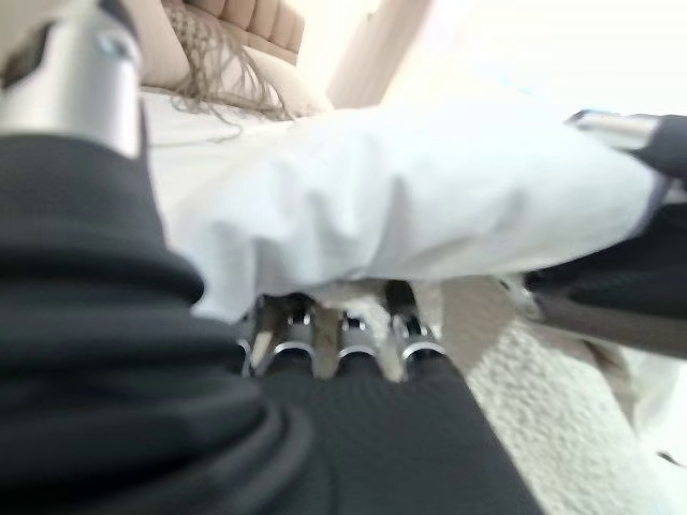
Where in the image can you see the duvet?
(429,205)

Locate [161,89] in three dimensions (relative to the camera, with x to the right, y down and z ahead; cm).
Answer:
(-43.9, -39.8, 94.5)

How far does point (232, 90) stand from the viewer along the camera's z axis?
44.10 inches

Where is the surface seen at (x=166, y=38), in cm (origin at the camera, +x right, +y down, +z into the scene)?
(-42.9, -54.5, 96.1)

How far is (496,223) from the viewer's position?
10.4cm

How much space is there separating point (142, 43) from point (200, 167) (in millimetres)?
496

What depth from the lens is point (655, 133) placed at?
13.0 centimetres

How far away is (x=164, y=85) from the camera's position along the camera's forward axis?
0.947 metres

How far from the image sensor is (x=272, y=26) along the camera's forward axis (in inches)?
73.01

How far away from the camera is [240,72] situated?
1.157 meters

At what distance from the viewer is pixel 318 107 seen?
1823 mm

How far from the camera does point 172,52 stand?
0.966 metres
